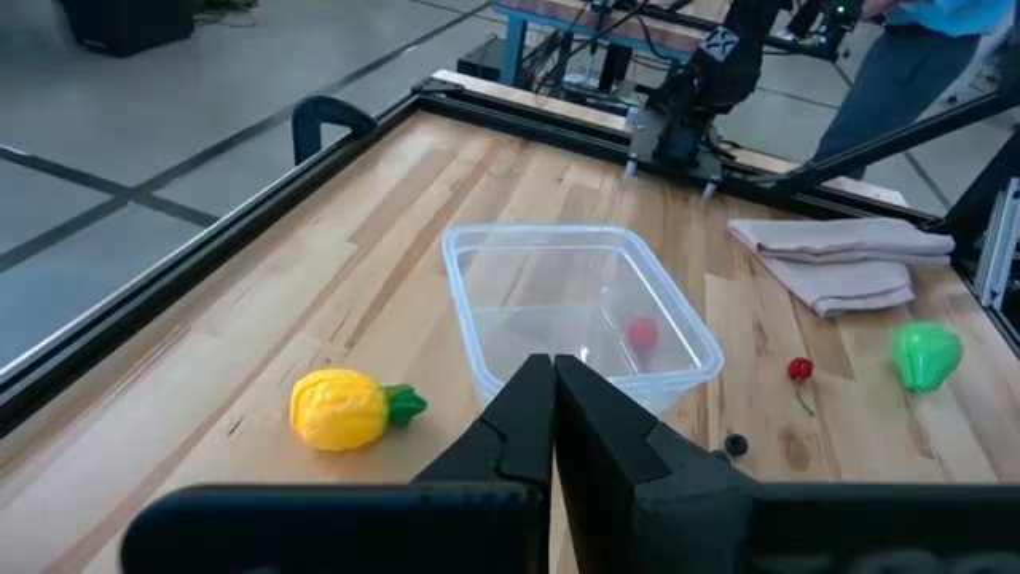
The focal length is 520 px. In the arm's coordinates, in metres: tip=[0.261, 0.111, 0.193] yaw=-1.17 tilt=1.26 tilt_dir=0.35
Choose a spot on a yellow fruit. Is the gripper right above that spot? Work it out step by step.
Yellow fruit: at (345, 407)
Spot straight below the gripper: below the picture
Gap right in the picture ≈ -0.082 m
Gap up in the picture ≈ 0.117 m
Picture right, in the arm's axes = (cos(yaw), sin(yaw)) = (cos(-1.17), sin(-1.17)) = (0.390, -0.921)
Picture up, in the arm's axes = (-sin(yaw), cos(yaw)) = (0.921, 0.390)
Move = gap right · picture right + gap up · picture up = -0.082 · (0.390, -0.921) + 0.117 · (0.921, 0.390) = (0.076, 0.121) m
Goal = tip + move = (0.261, 0.111) + (0.076, 0.121) = (0.337, 0.232) m
Distance to move = √(0.076² + 0.121²) = 0.143 m
Lined up (within 0.02 m)? 0.143 ≥ 0.02, so no
